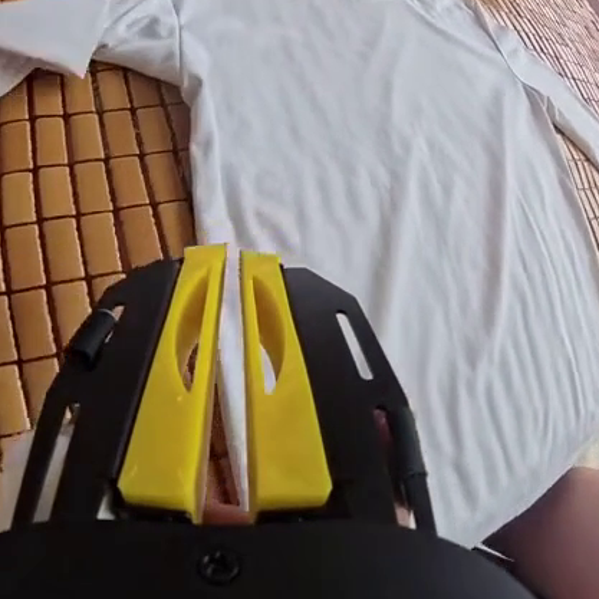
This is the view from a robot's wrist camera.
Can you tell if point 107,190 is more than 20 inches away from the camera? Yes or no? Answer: No
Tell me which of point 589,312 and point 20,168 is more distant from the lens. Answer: point 589,312
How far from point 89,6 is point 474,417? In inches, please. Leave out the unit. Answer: 16.7
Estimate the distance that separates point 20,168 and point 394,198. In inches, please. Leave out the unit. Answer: 10.5
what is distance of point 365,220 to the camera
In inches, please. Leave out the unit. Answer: 11.4
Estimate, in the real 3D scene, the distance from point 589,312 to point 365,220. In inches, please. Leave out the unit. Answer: 12.0
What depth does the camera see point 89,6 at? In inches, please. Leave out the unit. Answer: 8.5
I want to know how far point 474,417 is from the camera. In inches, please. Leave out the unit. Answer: 11.8
